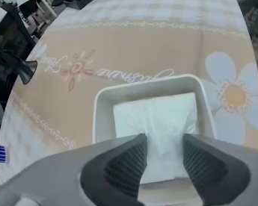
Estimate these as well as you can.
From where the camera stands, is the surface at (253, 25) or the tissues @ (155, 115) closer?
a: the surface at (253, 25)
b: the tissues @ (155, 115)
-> b: the tissues @ (155, 115)
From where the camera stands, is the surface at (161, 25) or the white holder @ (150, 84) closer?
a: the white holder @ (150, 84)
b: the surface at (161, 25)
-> a: the white holder @ (150, 84)
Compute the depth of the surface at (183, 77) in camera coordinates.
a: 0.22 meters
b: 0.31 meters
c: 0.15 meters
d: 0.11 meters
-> d: 0.11 meters
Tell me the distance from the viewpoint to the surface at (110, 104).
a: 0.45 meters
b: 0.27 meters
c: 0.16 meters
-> c: 0.16 meters
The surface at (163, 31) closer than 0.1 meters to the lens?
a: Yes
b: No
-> b: No
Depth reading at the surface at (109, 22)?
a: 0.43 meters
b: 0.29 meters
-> b: 0.29 meters
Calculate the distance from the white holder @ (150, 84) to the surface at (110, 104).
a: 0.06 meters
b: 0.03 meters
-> a: 0.06 meters
